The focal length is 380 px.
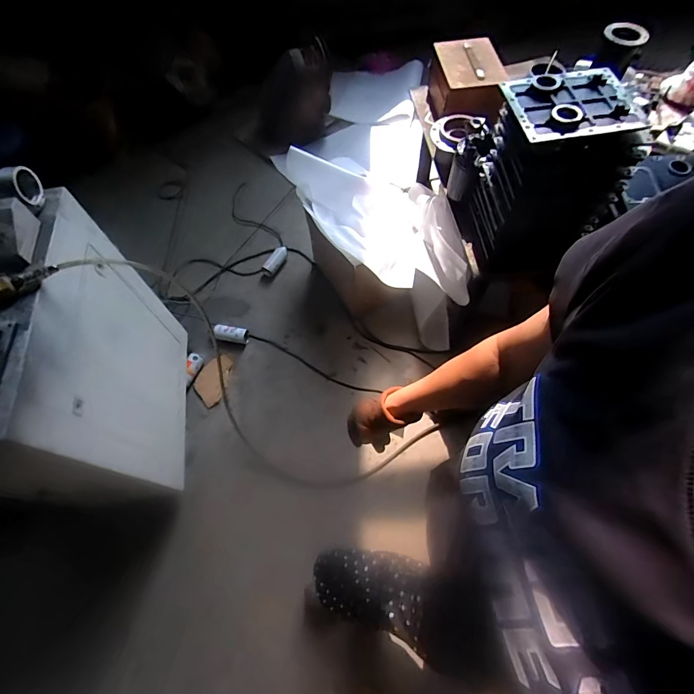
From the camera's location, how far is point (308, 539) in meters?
1.194

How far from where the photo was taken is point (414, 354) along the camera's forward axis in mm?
1490

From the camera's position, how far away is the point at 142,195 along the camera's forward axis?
6.652ft

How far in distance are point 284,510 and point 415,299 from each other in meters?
0.825

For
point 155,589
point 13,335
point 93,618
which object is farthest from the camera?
point 93,618

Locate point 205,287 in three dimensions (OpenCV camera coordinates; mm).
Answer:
(-596, -251, 1596)

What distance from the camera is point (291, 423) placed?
144.6 cm

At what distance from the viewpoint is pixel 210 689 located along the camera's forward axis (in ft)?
3.349

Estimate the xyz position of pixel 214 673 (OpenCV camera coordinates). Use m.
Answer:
(-0.366, 0.902, 1.050)

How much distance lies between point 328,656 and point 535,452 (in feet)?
3.856

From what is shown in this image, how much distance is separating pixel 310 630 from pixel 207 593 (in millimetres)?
321

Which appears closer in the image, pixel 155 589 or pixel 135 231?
pixel 155 589

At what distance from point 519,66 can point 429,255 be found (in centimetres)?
112.9

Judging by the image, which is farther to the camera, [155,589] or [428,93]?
[428,93]

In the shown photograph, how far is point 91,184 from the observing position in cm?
193.3

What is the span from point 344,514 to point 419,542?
24.8 cm

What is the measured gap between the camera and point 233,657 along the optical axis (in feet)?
3.547

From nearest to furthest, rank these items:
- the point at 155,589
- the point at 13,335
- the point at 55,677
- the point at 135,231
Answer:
1. the point at 13,335
2. the point at 155,589
3. the point at 55,677
4. the point at 135,231

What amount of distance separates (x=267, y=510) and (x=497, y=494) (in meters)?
1.113

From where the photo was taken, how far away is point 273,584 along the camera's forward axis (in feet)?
3.794

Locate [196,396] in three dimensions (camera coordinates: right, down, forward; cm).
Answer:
(-58.4, 19.0, 146.9)

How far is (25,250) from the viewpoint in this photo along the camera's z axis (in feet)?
2.496
